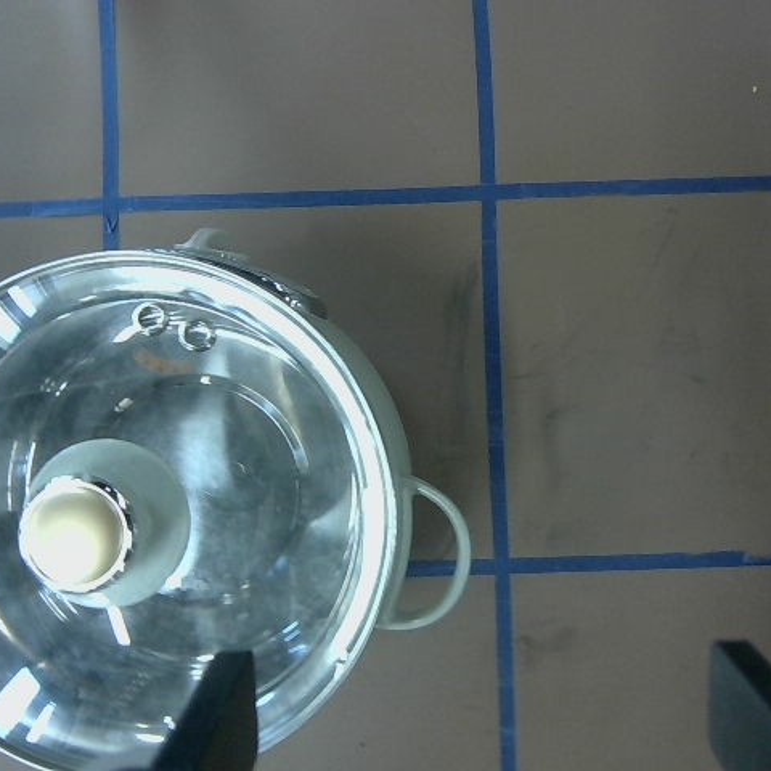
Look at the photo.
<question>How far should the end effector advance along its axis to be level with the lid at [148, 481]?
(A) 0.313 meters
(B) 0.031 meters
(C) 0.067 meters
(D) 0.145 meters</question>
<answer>D</answer>
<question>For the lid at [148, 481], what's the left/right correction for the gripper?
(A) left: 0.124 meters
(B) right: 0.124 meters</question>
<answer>A</answer>
